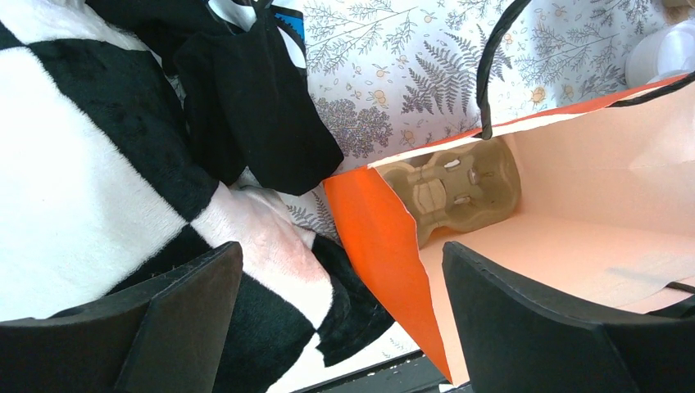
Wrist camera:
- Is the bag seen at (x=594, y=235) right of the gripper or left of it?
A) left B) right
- B
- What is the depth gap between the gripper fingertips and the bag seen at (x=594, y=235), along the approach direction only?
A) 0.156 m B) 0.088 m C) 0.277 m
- B
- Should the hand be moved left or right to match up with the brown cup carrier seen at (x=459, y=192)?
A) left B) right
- B
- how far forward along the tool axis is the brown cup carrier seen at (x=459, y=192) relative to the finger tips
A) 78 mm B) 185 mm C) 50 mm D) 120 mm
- B
